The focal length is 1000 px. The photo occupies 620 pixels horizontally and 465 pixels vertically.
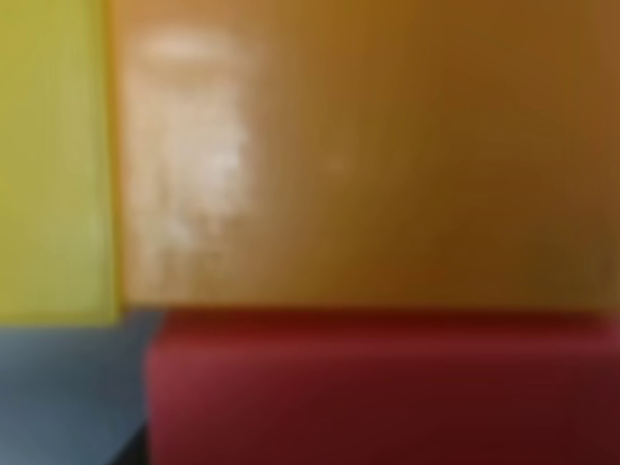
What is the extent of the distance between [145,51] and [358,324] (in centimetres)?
2.9

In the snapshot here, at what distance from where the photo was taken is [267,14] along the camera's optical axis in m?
0.08

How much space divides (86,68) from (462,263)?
0.111 ft

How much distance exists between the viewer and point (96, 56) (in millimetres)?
79

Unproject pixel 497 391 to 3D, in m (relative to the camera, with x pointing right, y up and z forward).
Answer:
(0.016, -0.013, 0.084)

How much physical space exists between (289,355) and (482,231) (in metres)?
0.02

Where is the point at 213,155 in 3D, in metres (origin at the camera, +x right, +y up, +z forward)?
(-0.008, 0.006, 0.080)

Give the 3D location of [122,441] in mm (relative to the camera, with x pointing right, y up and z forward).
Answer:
(-22, -24, 120)

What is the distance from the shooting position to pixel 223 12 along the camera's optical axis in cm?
7.7

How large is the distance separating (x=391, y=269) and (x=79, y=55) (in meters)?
0.03

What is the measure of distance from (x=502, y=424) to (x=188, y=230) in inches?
1.22

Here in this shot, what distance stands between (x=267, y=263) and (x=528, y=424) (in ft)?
0.09

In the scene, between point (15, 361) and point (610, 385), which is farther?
point (15, 361)

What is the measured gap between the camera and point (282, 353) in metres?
0.08

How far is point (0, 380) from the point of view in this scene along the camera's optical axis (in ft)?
0.39

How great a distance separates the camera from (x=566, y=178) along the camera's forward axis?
7.9 centimetres

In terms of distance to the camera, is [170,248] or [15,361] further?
[15,361]

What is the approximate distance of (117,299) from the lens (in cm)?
8.2

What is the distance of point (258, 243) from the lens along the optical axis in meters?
0.08

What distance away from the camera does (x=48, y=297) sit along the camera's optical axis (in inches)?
3.28
